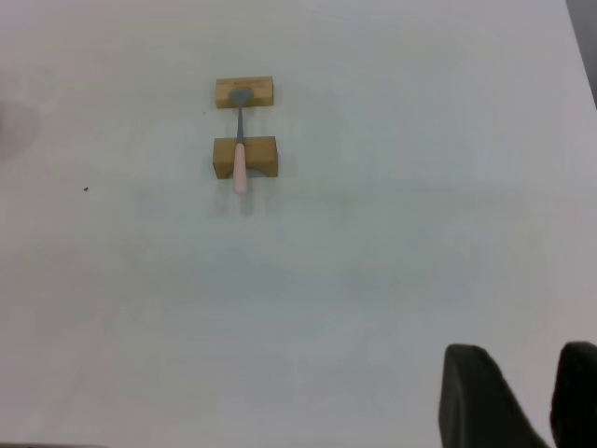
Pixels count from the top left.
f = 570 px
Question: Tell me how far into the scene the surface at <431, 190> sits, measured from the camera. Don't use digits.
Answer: Fifty-four centimetres

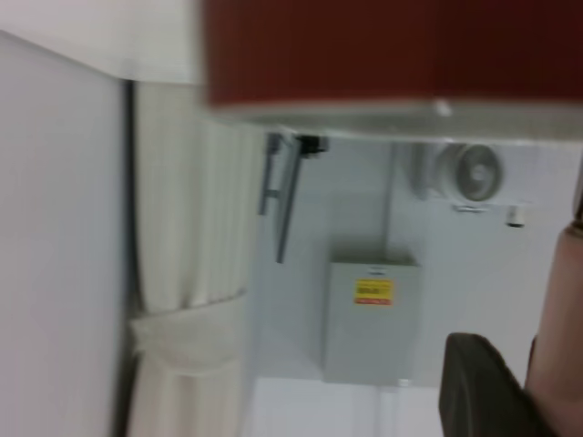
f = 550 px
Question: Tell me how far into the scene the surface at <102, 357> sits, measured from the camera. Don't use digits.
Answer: Seventy-one centimetres

